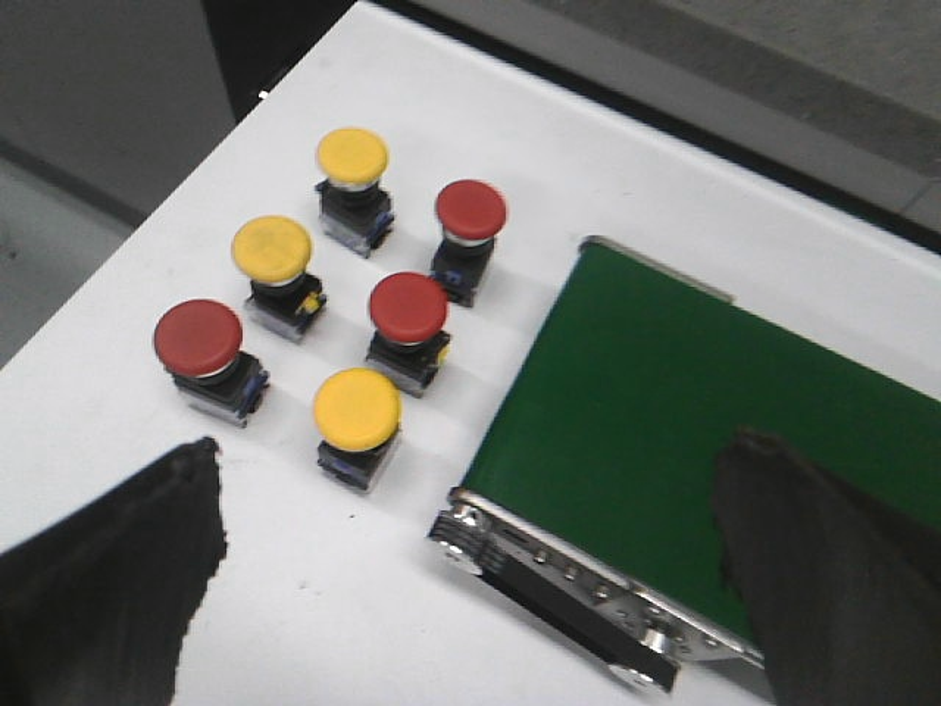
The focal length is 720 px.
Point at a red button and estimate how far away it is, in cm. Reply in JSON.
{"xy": [197, 337], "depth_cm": 32.4}
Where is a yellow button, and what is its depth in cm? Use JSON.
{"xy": [358, 405], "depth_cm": 31.5}
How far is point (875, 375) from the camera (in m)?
0.353
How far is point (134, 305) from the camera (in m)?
0.409
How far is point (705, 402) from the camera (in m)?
0.338
